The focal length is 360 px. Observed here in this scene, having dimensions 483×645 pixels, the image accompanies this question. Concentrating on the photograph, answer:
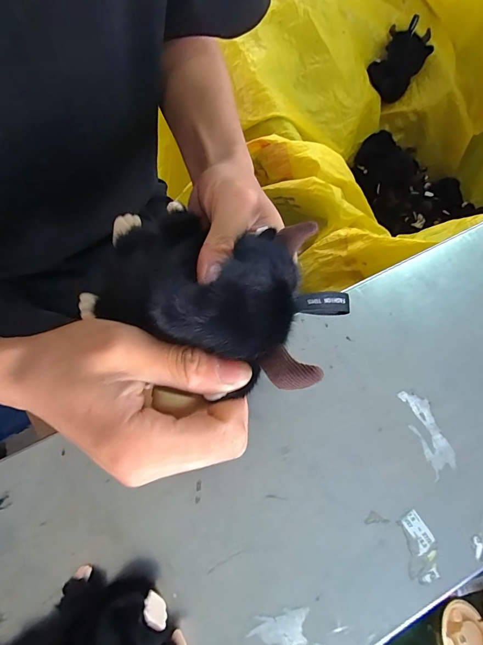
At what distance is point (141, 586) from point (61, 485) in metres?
0.095

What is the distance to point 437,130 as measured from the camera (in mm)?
792

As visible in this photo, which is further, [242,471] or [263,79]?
[263,79]

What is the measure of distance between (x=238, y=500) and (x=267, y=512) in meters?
0.024

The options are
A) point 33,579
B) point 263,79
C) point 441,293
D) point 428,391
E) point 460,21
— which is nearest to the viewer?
point 33,579

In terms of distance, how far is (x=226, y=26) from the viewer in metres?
0.325

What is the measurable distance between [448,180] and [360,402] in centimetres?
77.7

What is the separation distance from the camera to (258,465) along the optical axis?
0.930ft

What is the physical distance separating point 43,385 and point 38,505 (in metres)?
0.155

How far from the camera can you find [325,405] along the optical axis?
0.300 metres

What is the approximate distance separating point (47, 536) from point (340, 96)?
795 mm

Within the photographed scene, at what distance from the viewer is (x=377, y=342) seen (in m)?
0.321

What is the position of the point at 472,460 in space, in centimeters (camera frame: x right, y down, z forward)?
(18.8, 11.2, 29.3)

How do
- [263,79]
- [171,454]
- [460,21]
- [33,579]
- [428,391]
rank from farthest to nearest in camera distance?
[460,21], [263,79], [428,391], [33,579], [171,454]

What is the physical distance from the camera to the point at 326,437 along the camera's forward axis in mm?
292

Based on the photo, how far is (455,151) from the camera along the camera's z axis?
820 mm

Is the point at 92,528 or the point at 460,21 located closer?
the point at 92,528

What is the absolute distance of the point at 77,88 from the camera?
26.9cm

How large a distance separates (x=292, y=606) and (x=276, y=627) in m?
0.017

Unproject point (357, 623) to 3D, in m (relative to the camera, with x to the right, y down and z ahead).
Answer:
(0.082, 0.214, 0.255)

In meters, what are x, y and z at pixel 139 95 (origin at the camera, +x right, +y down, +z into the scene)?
(-0.088, -0.195, 0.309)

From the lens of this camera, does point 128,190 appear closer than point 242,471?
No

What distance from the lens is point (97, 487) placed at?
0.275 m
